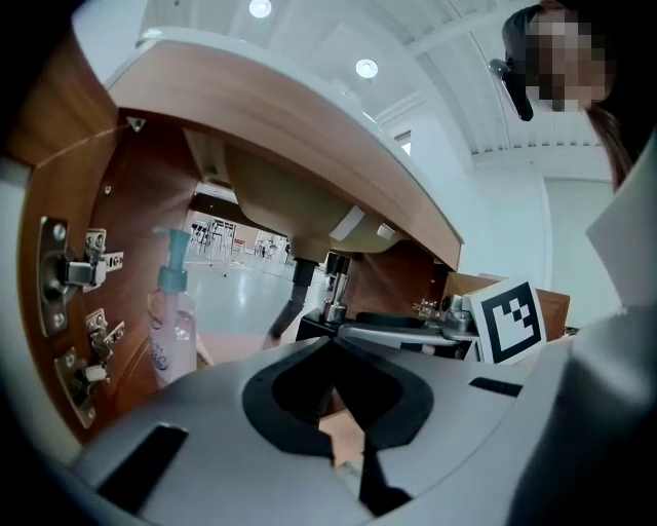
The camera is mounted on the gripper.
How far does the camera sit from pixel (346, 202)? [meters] 0.208 meters
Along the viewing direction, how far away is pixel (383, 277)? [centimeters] 47.8 centimeters
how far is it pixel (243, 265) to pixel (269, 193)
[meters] 2.204 meters
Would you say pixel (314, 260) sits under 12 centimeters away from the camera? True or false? false
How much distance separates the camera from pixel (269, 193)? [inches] 7.0 inches
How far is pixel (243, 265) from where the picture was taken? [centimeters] 205.0 centimeters
